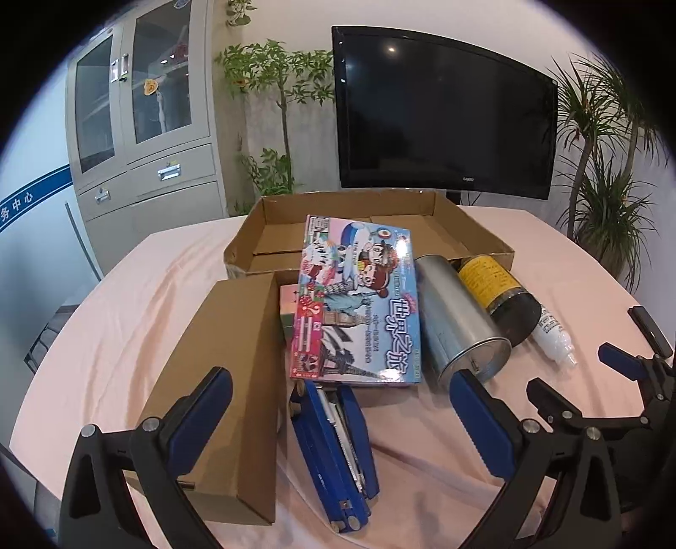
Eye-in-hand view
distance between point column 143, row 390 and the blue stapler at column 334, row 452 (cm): 26.3
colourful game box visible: yes
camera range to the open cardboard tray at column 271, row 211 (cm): 60.6
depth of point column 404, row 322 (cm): 26.8
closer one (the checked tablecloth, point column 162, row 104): not in frame
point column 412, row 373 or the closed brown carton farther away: point column 412, row 373
